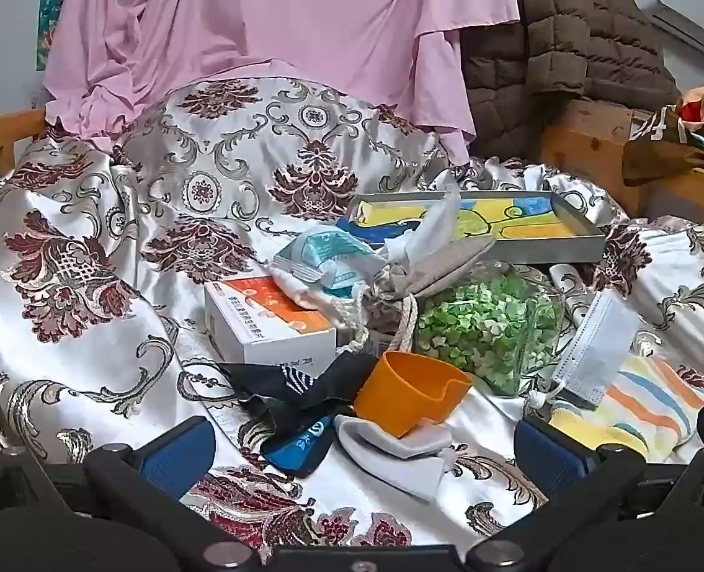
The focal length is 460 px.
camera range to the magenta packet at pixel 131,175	not found
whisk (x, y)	not in view
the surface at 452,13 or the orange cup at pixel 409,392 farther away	the surface at 452,13
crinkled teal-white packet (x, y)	329,252
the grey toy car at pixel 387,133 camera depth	not in this picture
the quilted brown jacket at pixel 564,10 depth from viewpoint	0.77 metres
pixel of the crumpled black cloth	285,384
